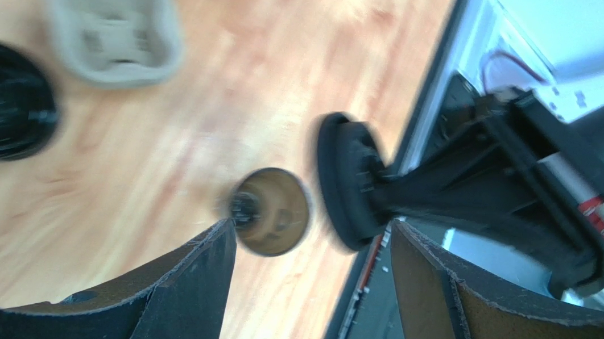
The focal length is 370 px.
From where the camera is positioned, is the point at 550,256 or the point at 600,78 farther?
the point at 600,78

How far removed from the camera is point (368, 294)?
20.81 inches

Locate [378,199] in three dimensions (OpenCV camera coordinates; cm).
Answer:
(4.8, 1.9, 22.9)

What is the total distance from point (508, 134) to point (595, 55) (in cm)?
78.4

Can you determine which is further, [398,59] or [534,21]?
[534,21]

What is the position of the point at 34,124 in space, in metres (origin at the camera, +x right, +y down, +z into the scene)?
(-0.218, -0.037, 0.308)

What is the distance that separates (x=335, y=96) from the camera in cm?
53.0

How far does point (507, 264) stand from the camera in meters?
0.681

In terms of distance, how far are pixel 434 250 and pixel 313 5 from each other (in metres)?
0.491

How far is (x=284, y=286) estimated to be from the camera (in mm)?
469

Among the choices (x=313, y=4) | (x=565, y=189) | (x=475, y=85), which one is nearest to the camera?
(x=565, y=189)

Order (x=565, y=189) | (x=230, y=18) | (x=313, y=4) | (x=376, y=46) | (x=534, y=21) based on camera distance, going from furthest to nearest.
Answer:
1. (x=534, y=21)
2. (x=376, y=46)
3. (x=313, y=4)
4. (x=230, y=18)
5. (x=565, y=189)

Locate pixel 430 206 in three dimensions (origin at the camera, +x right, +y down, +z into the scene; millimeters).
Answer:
(78, 22, 220)

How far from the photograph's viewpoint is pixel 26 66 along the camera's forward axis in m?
0.304

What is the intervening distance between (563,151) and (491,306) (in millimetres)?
142

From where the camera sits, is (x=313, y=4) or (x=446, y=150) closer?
(x=446, y=150)

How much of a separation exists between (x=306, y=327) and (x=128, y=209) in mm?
266

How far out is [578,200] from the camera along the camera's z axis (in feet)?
0.521

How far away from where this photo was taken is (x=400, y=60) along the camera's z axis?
1.955ft

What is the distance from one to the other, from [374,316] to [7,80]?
0.500 metres

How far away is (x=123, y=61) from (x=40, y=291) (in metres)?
0.239

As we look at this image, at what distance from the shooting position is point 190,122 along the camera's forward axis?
1.415 ft

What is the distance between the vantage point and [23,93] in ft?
1.016
